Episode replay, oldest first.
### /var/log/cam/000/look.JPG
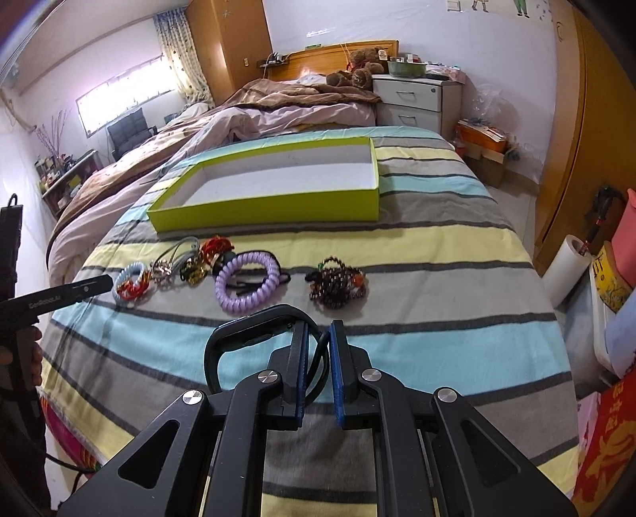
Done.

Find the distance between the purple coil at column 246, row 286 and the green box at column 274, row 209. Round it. around 8 centimetres
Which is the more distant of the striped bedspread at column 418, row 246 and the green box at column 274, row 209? the green box
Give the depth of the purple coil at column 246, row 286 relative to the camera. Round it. around 18 centimetres
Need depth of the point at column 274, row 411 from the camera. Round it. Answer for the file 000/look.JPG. around 6 centimetres
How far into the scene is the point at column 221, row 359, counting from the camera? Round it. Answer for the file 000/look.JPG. around 15 centimetres
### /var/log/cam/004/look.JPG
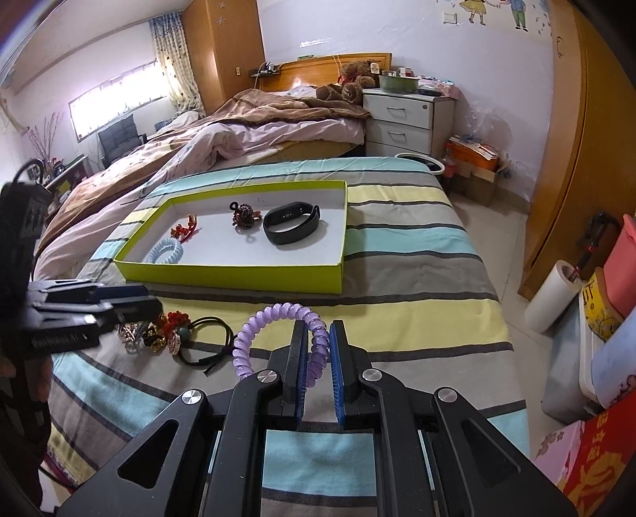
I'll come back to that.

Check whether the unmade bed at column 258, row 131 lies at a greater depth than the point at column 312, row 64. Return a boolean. false
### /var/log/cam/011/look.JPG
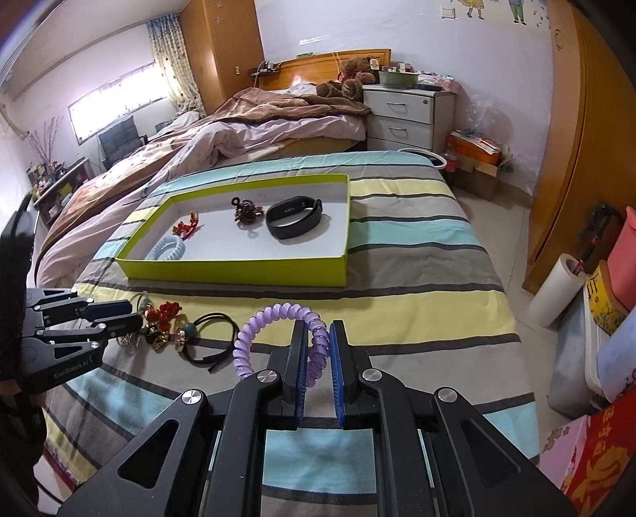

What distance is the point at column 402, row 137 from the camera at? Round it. around 108 centimetres
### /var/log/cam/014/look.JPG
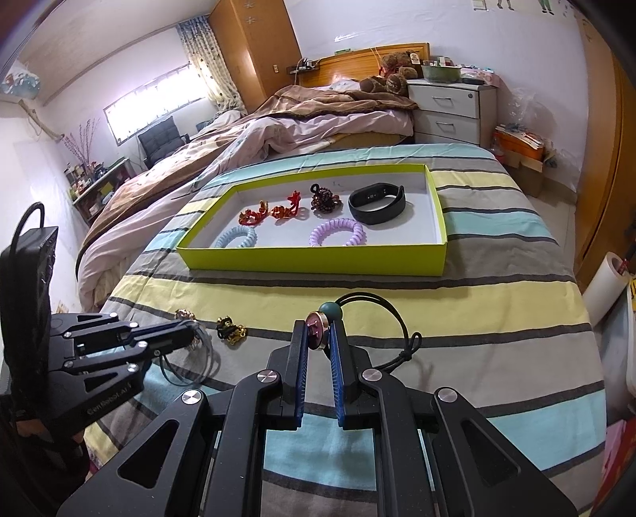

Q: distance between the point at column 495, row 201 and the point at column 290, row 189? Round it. around 27 centimetres
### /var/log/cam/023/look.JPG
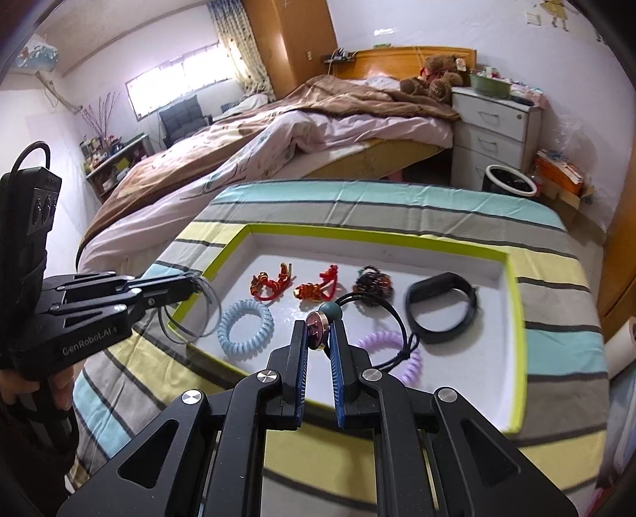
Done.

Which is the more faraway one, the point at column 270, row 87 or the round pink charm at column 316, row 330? the point at column 270, row 87
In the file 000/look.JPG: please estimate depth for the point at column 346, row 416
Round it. around 6 centimetres
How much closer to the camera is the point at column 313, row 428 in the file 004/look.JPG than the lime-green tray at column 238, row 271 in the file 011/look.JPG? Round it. 7 centimetres
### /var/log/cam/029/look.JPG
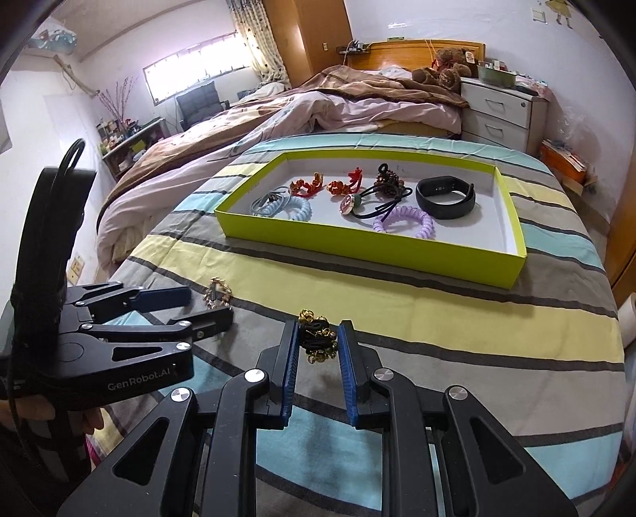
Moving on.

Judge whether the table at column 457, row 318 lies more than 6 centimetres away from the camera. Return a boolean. true
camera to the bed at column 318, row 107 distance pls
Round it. around 72 centimetres
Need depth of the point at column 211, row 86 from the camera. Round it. around 193 centimetres
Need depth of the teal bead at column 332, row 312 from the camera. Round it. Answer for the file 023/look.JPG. around 13 centimetres
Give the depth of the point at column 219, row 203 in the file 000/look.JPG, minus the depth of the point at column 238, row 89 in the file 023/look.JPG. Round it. -195 centimetres
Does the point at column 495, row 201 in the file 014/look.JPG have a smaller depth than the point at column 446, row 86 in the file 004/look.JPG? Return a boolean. true
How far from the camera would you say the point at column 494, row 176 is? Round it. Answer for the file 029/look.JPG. around 20 centimetres
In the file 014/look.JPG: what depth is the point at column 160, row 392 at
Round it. around 16 centimetres
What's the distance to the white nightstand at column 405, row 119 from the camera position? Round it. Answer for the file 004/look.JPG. around 99 centimetres
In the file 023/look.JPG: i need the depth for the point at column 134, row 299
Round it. around 12 centimetres
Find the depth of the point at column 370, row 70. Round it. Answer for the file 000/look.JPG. around 102 centimetres
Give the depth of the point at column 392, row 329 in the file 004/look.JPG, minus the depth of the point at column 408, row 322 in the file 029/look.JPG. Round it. 3 centimetres
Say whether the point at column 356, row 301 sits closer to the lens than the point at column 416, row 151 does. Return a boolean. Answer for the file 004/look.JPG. true
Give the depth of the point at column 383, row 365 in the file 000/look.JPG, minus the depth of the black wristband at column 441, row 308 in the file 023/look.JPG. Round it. -5 centimetres
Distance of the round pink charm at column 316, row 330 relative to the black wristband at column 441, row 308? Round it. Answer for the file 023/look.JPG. around 12 centimetres
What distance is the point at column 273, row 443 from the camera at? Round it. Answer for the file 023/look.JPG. around 14 centimetres
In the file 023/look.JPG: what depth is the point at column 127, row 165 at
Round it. around 181 centimetres
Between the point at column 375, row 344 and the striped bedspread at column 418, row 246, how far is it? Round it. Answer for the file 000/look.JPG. around 9 centimetres
